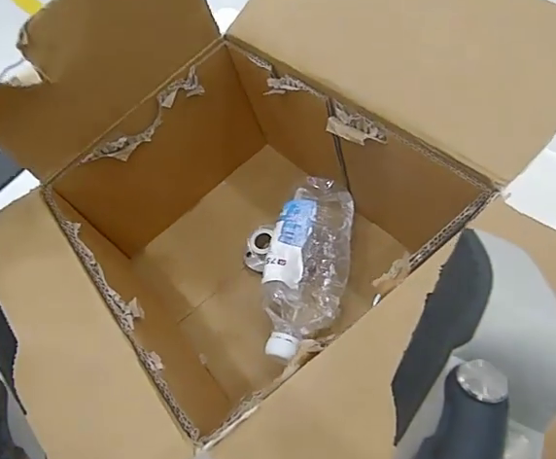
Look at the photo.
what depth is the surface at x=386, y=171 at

It's 384 mm away.

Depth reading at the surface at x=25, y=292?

That's 353 mm.

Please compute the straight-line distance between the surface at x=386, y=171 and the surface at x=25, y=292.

Close to 300 mm.

